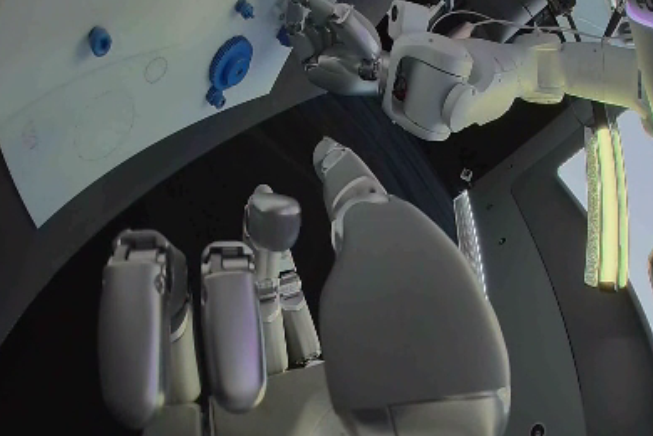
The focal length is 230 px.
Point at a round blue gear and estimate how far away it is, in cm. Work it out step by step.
Pixel: (230, 62)
Endpoints: (219, 87), (243, 37)
Size in the image = √((243 - 219)² + (87 - 37)²) = 55 px
Physical size ≈ 5.5 cm
Depth = focal length × physical size / size in the image = 230 × 5.5 / 55 = 23.0 cm
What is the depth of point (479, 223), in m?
1.973
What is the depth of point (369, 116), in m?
1.832
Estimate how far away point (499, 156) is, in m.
2.235
